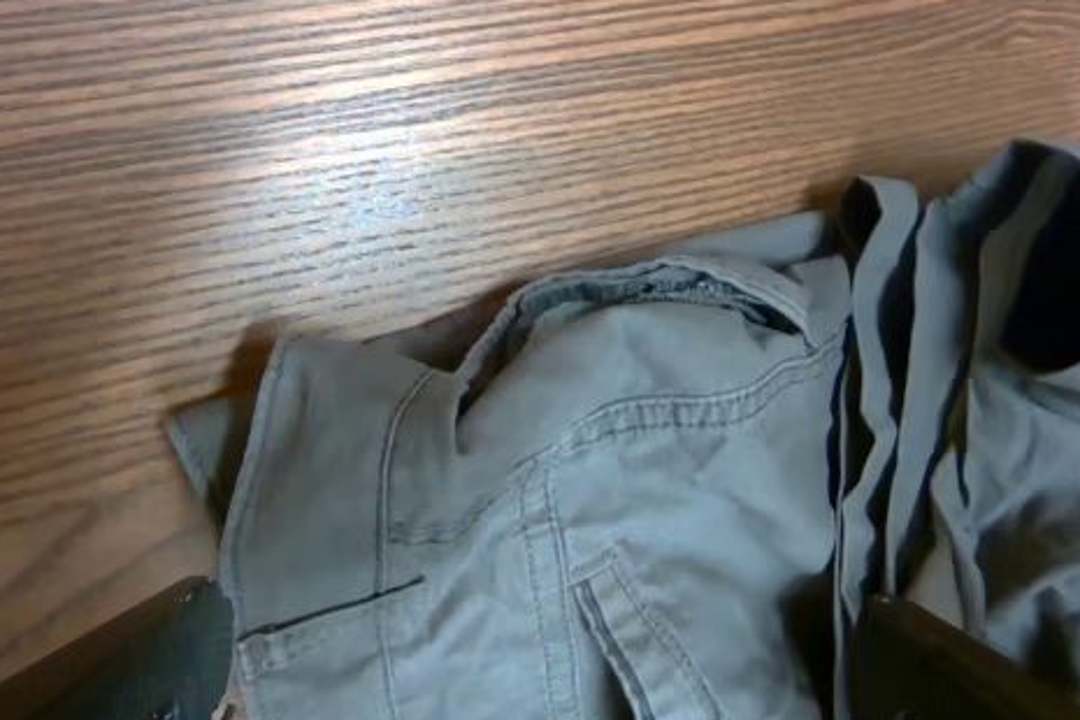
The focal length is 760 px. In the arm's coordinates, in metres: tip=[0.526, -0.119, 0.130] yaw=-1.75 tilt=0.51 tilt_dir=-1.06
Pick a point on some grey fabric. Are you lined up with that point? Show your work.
Grey fabric: at (586, 493)
Going straight down, the gripper lands at: (383, 436)
Error right in the picture: about 0.062 m
Error up in the picture: about -0.025 m
Picture right, in the arm's axes = (cos(yaw), sin(yaw)) = (cos(-1.75), sin(-1.75)) = (-0.178, -0.984)
Picture up, in the arm's axes = (-sin(yaw), cos(yaw)) = (0.984, -0.178)
Move = error right * picture right + error up * picture up = 0.062 * (-0.178, -0.984) + (-0.025) * (0.984, -0.178) = (-0.036, -0.057) m
Target = tip + move = (0.526, -0.119) + (-0.036, -0.057) = (0.490, -0.176) m
Distance to move = sqrt((-0.036)^2 + (-0.057)^2) = 0.067 m
Lined up (within 0.02 m)? 0.067 >= 0.02, so no
